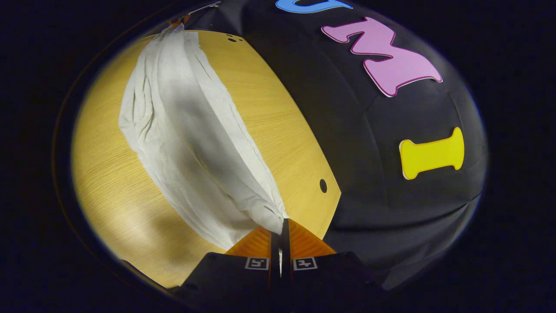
Measured from the camera, point (272,123) is 388 millimeters away.
Measured from the camera, point (296,94) is 532 millimeters away.
Measured from the camera, point (256,157) is 285 millimeters away.
